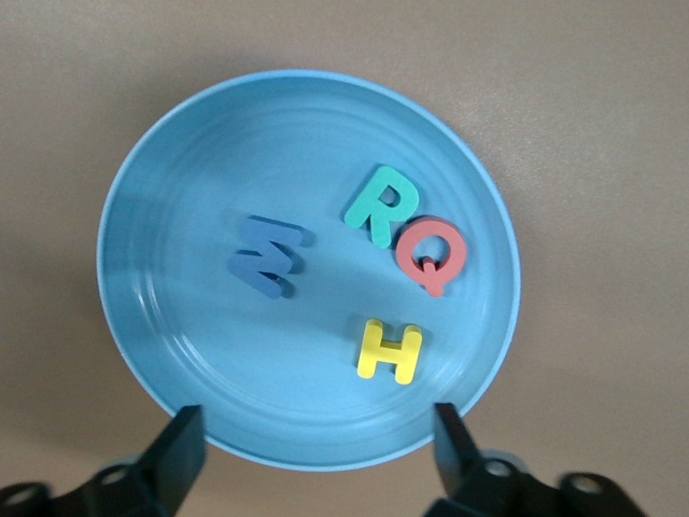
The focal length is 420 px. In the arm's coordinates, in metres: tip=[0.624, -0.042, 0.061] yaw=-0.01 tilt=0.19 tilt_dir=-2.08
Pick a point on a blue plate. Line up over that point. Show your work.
Blue plate: at (283, 145)
Where the gripper would land: (335, 341)
Gap right in the image: about -0.022 m
Gap up in the image: about 0.100 m
Image right, in the arm's axes = (cos(yaw), sin(yaw)) = (cos(-0.01), sin(-0.01)) = (1.000, -0.010)
Image up, in the arm's axes = (-sin(yaw), cos(yaw)) = (0.010, 1.000)
Move = gap right * image right + gap up * image up = -0.022 * (1.000, -0.010) + 0.100 * (0.010, 1.000) = (-0.021, 0.100) m
Target = tip + move = (0.624, -0.042) + (-0.021, 0.100) = (0.603, 0.058) m
Distance to move = sqrt((-0.021)^2 + 0.100^2) = 0.102 m
Lined up to begin with (within 0.02 m)? 0.102 >= 0.02, so no
